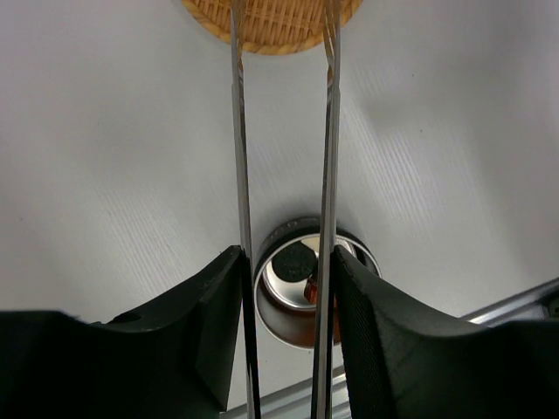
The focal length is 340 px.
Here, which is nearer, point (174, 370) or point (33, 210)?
point (174, 370)

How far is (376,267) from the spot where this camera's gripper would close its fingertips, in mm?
175

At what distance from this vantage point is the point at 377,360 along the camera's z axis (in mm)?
75

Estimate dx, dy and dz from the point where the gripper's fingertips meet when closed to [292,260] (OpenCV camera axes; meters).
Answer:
(0.007, 0.032, 0.195)

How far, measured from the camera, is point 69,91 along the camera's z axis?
1.019ft

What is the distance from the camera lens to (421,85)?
1.078ft

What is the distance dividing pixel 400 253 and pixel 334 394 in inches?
7.52

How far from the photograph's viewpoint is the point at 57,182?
0.33 metres

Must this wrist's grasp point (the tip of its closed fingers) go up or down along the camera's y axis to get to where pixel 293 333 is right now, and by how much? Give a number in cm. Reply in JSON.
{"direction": "down", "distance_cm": 10.2}

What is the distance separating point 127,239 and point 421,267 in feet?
1.04

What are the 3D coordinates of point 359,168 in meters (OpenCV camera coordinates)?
(0.076, -0.043, 0.345)

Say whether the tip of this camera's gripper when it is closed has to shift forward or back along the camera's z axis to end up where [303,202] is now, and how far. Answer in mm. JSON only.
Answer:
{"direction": "forward", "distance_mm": 202}

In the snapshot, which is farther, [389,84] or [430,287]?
[430,287]

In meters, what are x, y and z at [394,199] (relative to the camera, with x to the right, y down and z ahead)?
(0.115, -0.011, 0.356)

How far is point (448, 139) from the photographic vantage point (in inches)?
13.53

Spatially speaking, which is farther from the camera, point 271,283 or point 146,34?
point 271,283

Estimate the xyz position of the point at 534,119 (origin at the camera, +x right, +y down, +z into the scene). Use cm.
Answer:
(25.5, -9.3, 34.4)

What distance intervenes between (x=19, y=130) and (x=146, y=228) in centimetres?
14.6

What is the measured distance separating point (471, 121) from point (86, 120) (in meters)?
0.38

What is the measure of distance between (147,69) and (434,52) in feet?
0.88

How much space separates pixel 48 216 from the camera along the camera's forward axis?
33.8cm

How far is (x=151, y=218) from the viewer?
0.35 m

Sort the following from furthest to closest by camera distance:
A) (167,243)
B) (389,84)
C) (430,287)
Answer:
(430,287), (167,243), (389,84)

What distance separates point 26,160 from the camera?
0.32 metres

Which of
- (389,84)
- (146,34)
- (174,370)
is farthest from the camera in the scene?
(389,84)

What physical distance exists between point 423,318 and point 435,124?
1.021 feet

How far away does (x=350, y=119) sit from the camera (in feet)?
1.09
